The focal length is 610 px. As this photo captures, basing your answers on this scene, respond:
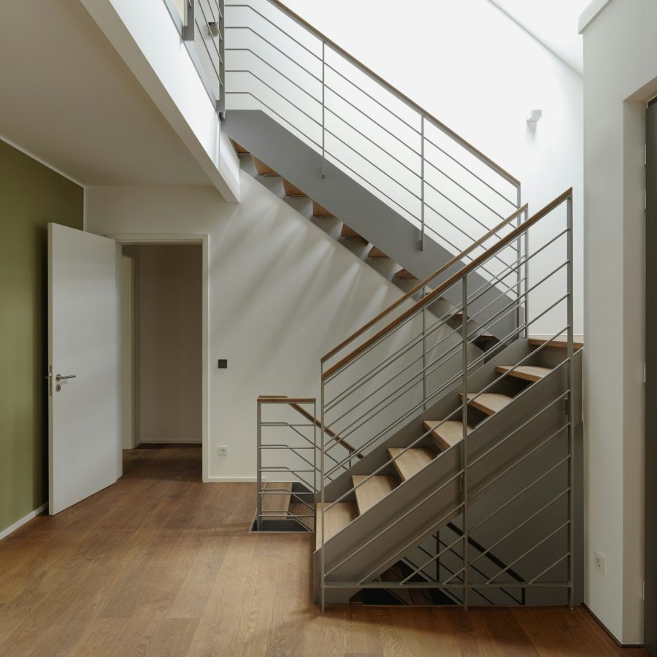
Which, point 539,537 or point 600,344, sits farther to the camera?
point 539,537

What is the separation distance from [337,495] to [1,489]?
2196 millimetres

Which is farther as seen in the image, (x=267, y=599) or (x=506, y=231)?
(x=506, y=231)

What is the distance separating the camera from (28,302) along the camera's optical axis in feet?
14.5

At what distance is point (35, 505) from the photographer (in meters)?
4.45

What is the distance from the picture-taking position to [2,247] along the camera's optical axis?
407 centimetres

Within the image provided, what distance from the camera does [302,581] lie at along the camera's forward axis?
3297 mm

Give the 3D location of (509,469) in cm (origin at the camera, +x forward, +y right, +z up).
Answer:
(297, 88, -68)

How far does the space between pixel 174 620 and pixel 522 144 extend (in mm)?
4721

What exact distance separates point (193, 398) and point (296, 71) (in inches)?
154

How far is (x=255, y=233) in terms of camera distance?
541cm

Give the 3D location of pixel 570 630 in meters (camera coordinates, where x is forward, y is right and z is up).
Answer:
(2.73, 1.08, -1.34)

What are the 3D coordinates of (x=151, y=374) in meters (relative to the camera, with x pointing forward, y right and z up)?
(7.44, -2.15, -0.55)

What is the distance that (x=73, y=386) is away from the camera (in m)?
4.72

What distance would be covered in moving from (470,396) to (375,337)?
1.14 metres

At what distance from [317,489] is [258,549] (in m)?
1.31

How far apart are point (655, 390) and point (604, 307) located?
45 centimetres

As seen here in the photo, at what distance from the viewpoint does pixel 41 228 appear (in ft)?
15.1

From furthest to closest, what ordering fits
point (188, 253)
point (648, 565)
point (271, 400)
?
point (188, 253) > point (271, 400) > point (648, 565)

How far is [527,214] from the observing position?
4.94 m

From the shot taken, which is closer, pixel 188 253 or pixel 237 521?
pixel 237 521

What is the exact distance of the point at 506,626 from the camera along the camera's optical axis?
2785 millimetres

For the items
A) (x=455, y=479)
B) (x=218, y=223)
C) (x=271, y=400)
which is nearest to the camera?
(x=455, y=479)
